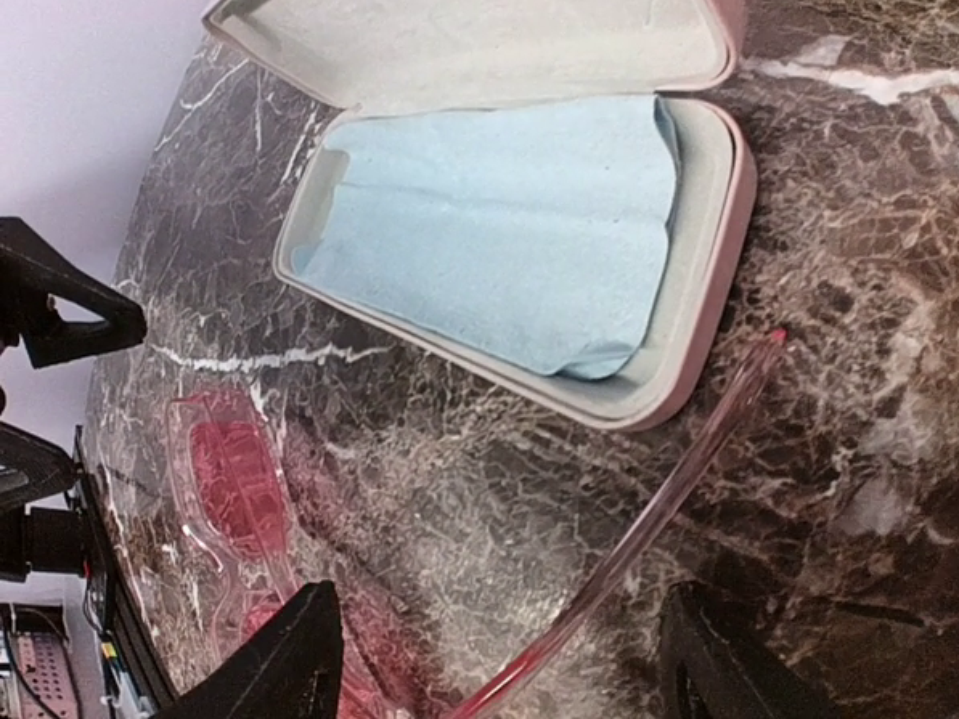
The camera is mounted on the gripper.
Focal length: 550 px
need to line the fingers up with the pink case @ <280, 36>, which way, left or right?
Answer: Left
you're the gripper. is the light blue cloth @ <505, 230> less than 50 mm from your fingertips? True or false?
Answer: False
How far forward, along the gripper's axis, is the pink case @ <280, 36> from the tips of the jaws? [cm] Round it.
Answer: 13 cm
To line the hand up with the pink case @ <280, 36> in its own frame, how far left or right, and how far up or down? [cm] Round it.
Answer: Left by 8 cm, up by 11 cm
